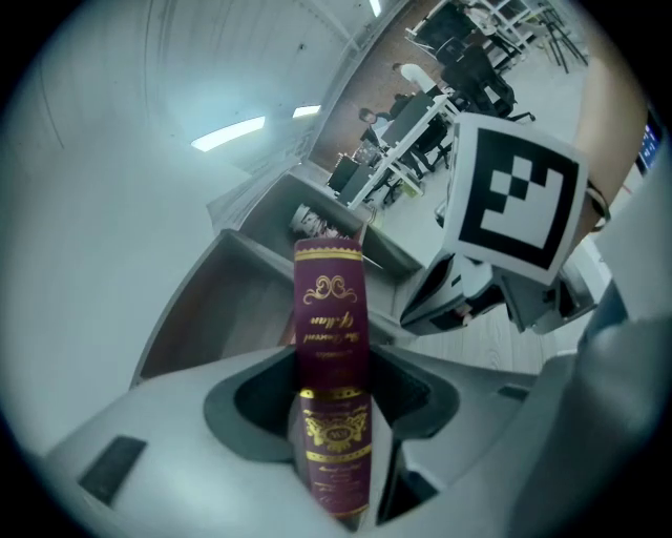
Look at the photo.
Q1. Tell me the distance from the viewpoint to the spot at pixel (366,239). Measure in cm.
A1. 51.1

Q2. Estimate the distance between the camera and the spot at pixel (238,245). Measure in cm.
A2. 29.4

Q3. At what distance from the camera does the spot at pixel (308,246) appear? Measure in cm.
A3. 9.7

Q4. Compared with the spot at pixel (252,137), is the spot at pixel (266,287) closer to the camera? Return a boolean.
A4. true

